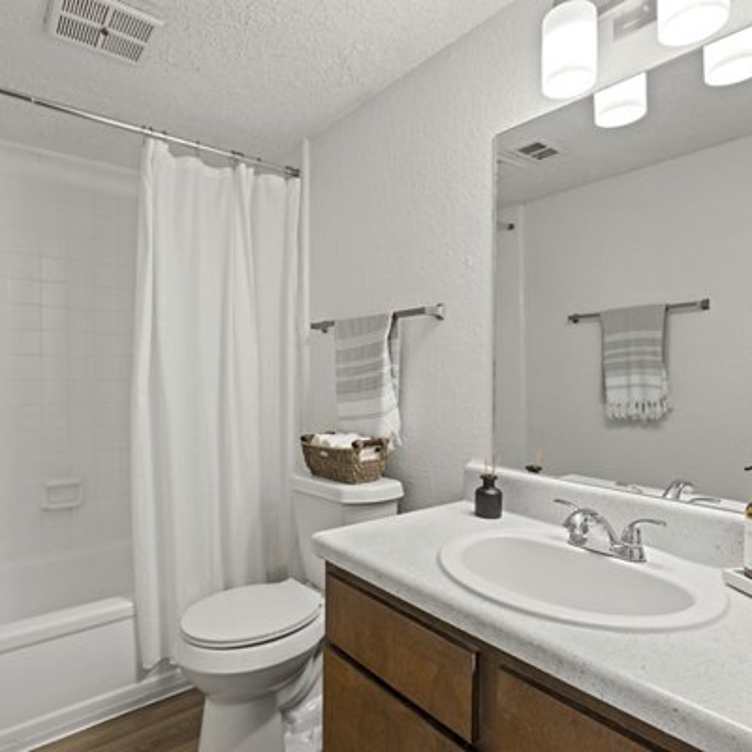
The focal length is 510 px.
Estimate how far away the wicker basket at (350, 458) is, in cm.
166.8
